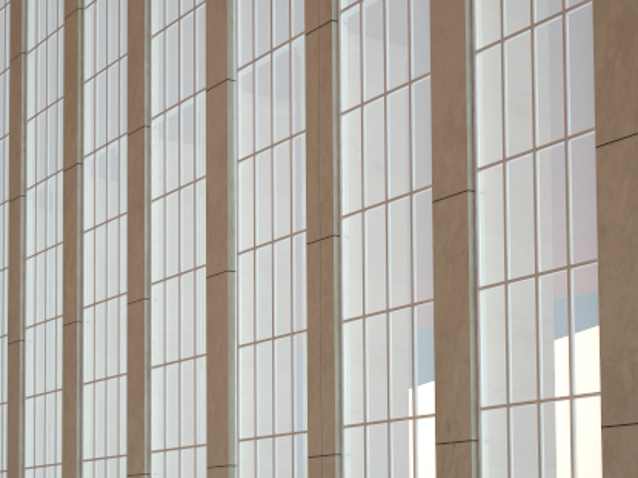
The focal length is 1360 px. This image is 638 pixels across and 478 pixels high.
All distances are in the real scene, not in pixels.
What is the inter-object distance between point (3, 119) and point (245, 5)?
39.0 ft

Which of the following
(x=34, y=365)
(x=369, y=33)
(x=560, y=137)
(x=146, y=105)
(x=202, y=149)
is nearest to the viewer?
(x=560, y=137)

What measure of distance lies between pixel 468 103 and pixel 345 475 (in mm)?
6029

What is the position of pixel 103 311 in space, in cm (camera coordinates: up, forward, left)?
(-155, 2926, 458)

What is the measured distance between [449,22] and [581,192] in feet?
12.6

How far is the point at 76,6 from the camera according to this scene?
3168 centimetres

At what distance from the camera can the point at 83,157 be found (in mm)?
30832

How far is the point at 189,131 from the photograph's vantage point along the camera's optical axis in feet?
87.9

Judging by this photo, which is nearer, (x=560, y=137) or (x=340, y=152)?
(x=560, y=137)

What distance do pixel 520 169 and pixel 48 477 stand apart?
1643cm

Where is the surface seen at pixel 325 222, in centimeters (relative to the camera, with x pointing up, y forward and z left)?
(26, 2220, -10)

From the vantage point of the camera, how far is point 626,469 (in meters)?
16.0

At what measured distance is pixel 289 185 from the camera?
23.5 meters

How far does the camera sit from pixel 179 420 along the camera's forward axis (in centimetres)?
2587

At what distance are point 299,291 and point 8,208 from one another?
1383cm

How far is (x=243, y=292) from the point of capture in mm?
24413

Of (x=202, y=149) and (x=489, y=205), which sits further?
(x=202, y=149)

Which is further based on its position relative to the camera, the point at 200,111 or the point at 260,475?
the point at 200,111

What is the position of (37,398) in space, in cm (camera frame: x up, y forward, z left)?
(-373, 3183, 658)

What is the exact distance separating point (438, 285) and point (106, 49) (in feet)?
43.6

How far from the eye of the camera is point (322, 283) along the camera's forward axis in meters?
22.1

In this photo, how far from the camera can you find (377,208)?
21288 mm

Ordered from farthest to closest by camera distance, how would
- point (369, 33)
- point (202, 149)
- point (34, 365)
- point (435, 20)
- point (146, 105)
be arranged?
point (34, 365)
point (146, 105)
point (202, 149)
point (369, 33)
point (435, 20)
